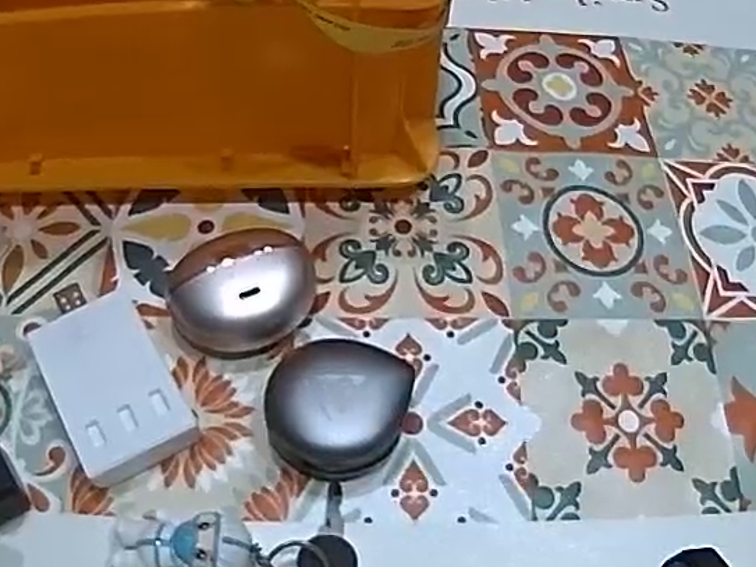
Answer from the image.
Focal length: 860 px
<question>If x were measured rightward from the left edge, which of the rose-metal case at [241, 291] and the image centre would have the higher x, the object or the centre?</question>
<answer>The centre</answer>
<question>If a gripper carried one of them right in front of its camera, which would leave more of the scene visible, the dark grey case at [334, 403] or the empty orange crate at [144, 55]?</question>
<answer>The dark grey case</answer>
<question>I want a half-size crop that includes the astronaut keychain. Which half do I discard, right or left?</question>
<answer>Right</answer>
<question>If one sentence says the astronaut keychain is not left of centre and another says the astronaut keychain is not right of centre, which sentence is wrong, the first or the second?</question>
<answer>The first</answer>
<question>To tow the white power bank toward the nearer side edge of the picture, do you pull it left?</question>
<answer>Yes</answer>
